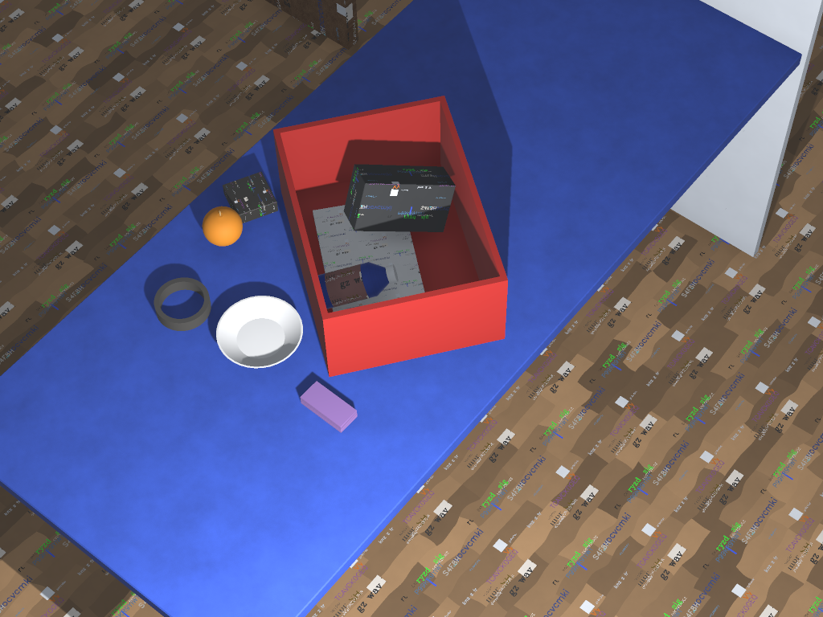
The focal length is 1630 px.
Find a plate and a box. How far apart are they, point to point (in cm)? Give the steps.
Plate: at (260, 332), depth ≈ 273.4 cm
Box: at (399, 198), depth ≈ 275.1 cm
Gap in the image plane ≈ 32.3 cm
Depth gap = 275.1 − 273.4 = 1.7 cm
Straight-line distance = √(gap in the image plane² + depth gap²) = √(32.3² + 1.7²) = 32.3 cm
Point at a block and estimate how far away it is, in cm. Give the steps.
Location: (329, 406)
Edge pixels: (307, 390), (350, 422)
Apparent span = √((350 − 307)² + (422 − 390)²) = 54 px
Physical span ≈ 9.1 cm
Distance = focal length × physical span / apparent span = 1630 × 9.1 / 54 = 274.7 cm
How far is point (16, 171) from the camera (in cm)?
376.9
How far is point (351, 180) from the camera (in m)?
2.769
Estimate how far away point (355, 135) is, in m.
2.814
